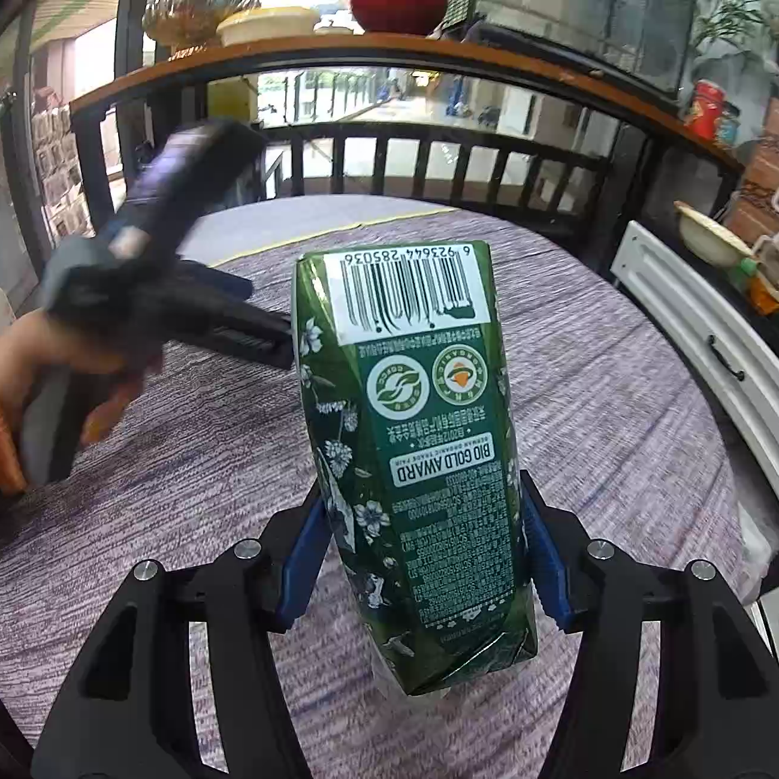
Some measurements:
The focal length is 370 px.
(1) the green drink carton, width
Roughly is fine.
Solution: ~0.05m
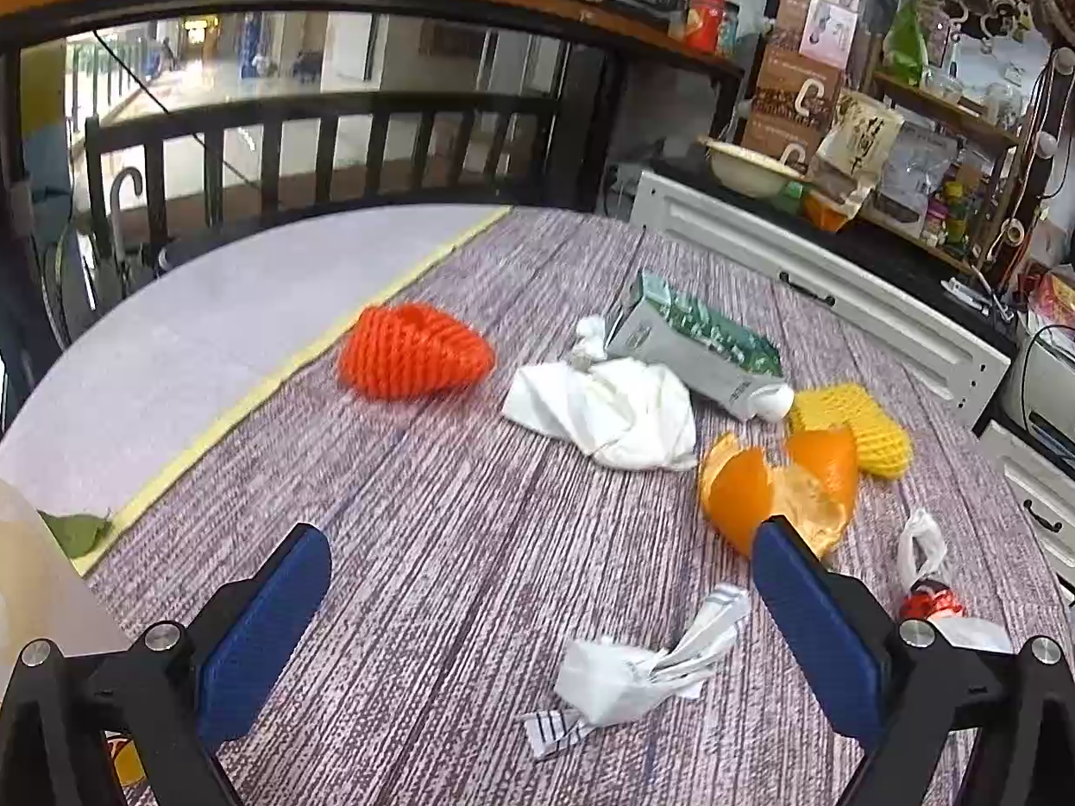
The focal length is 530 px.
(2) the white tissue, width
Roughly is fine.
Solution: ~0.06m
